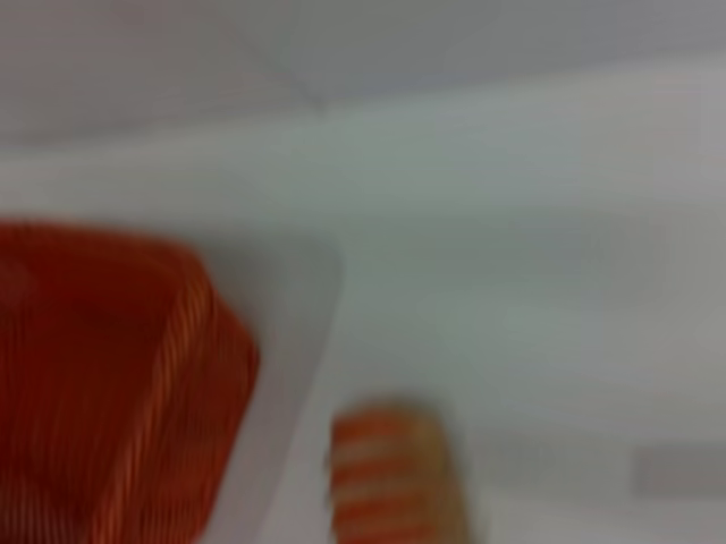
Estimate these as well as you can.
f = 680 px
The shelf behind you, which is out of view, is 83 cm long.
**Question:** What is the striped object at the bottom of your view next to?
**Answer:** It is next to the red basket, which is to its left.

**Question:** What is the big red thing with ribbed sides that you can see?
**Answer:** It looks like a plastic basket or bin, though the picture is blurry.

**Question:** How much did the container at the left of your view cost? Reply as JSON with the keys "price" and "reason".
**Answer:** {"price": null, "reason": "The photo doesn't show what it cost, so I can't tell."}

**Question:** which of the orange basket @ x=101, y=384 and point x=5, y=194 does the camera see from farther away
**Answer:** point x=5, y=194

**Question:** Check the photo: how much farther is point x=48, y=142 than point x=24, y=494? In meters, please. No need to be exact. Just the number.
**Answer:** 0.14

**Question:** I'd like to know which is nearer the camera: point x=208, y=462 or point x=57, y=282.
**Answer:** point x=208, y=462

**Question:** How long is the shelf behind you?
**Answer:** The shelf behind me is 83 cm long.

